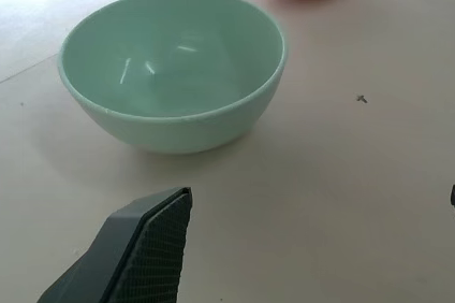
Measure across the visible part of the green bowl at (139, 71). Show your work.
True span ≈ 11.5 cm
Edges: (58, 71), (282, 71)
Span in pixels = 282 - 58 = 224 px
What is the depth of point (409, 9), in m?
0.39
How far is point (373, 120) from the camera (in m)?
0.28
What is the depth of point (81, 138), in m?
0.27
